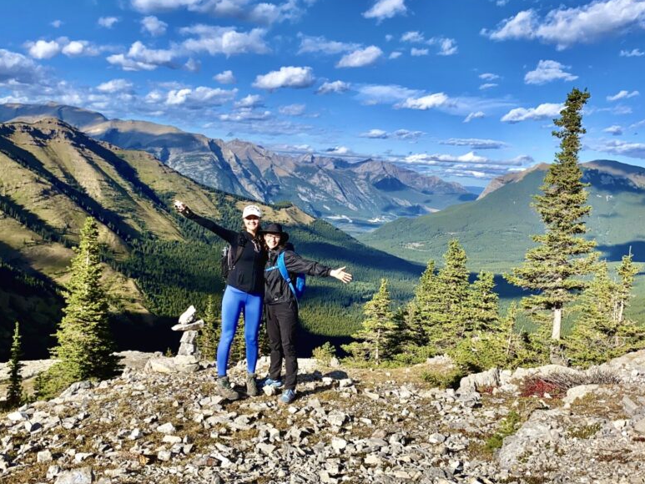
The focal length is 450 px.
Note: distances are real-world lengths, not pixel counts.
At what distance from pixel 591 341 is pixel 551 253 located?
782 cm

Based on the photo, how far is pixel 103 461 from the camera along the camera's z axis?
8.67 meters

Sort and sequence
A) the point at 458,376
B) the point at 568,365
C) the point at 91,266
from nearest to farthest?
1. the point at 458,376
2. the point at 568,365
3. the point at 91,266

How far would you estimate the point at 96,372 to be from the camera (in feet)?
113

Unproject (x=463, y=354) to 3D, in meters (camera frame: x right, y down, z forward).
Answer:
(6.90, 5.47, 21.92)

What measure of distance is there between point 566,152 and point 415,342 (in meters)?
27.0

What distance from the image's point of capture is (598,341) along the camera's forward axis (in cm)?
3233

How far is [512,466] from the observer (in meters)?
8.36

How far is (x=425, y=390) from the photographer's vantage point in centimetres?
1454

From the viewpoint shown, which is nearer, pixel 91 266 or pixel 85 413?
pixel 85 413

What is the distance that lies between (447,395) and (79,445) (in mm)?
9543

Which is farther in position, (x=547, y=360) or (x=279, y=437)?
(x=547, y=360)

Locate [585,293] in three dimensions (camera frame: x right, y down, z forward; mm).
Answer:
(21272, 4174, 35585)

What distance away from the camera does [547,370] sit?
55.0 ft

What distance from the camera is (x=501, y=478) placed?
25.5ft

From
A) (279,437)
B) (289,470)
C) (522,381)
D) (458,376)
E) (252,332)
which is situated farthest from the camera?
(458,376)

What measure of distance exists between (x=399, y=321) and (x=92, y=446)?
143 ft

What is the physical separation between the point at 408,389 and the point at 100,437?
8.76m

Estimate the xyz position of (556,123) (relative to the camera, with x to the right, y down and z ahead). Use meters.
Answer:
(16.41, -8.31, 30.38)

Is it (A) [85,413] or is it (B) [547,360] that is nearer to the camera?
(A) [85,413]

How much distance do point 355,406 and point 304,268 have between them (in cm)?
410

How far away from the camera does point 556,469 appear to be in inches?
317

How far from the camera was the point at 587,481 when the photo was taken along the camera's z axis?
732 centimetres
